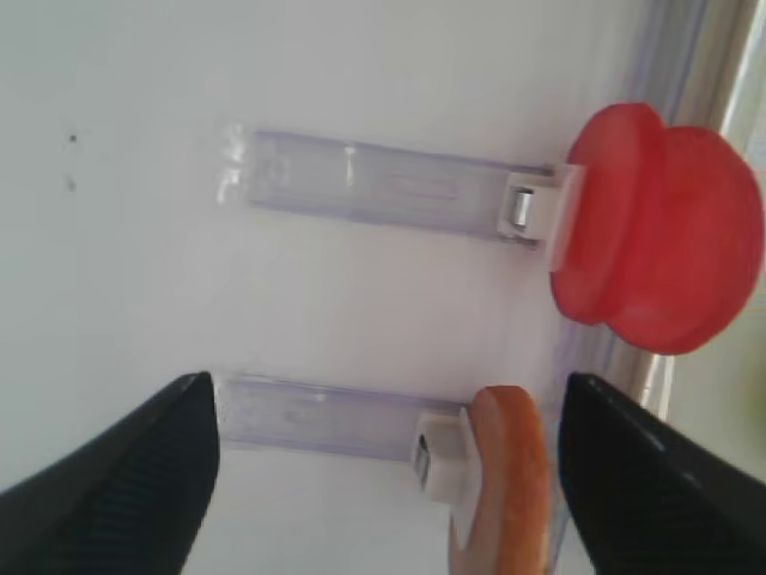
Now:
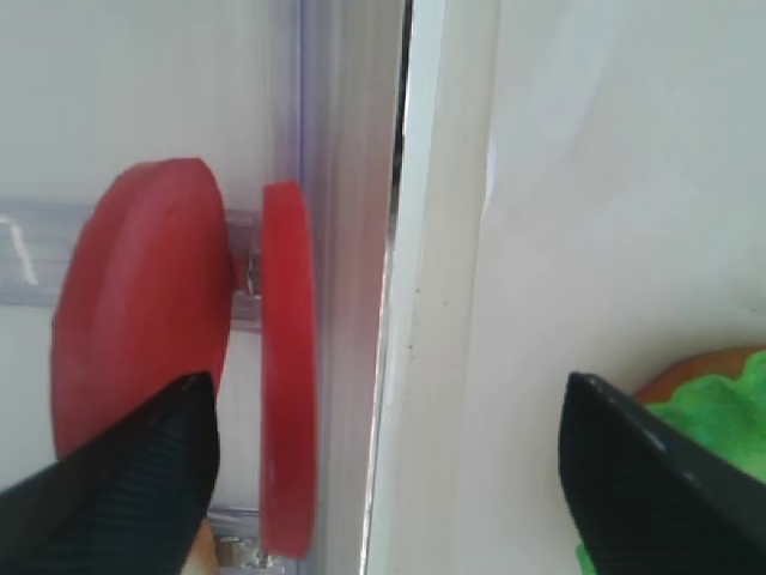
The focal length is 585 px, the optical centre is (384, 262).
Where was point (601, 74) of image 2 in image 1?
out of view
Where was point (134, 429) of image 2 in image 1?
on the gripper
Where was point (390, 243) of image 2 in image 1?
hidden
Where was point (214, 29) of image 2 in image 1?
[585, 46]
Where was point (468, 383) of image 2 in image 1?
hidden
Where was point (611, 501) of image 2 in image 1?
on the gripper
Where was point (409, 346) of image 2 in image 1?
hidden
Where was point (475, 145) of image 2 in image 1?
[735, 131]
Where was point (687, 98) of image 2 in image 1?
out of view
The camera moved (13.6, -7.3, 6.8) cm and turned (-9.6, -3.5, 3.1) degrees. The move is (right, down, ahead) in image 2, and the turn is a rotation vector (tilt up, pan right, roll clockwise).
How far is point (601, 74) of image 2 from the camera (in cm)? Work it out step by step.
Match in image 1: out of view, so can't triangulate
Depth ≈ 15.7 cm
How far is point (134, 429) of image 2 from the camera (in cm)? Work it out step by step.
Match in image 1: it moves with the camera, so can't triangulate
Depth ≈ 9.2 cm
